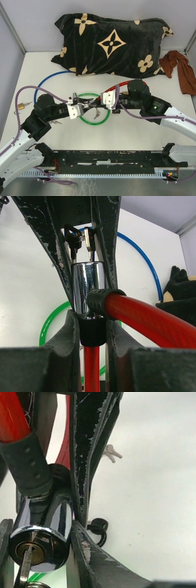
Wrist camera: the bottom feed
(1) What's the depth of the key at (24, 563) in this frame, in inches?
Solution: about 4.2 inches
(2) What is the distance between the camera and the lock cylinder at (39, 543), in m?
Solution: about 0.112 meters
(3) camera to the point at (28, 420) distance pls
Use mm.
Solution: about 120 millimeters
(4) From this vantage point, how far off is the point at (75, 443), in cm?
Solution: about 12.6 centimeters
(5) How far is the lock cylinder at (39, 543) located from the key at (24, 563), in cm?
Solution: about 1.0 centimeters
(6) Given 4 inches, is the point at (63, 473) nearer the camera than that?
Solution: no
